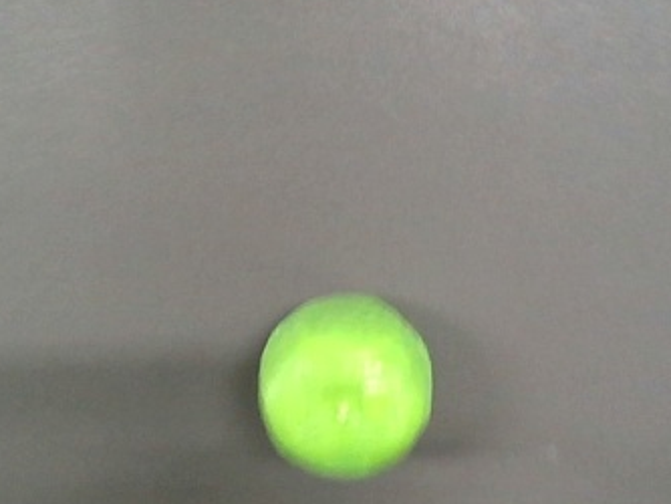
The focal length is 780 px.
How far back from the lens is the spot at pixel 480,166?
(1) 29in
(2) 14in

2

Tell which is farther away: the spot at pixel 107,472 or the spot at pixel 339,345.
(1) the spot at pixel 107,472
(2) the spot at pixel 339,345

1

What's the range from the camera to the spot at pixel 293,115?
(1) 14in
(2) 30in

1

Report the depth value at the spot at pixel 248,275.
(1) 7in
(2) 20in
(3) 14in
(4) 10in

3

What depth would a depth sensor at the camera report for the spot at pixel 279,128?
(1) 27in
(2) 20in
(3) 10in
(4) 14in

4

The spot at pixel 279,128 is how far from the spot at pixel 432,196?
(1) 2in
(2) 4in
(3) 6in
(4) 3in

4

